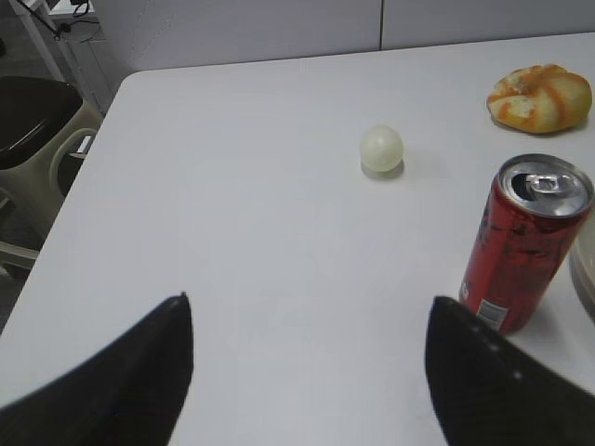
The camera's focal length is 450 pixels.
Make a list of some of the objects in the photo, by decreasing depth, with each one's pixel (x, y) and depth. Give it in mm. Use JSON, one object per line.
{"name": "black stool", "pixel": [44, 121], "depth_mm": 1150}
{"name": "white ball", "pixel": [381, 148], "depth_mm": 470}
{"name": "red soda can", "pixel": [536, 205], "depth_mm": 273}

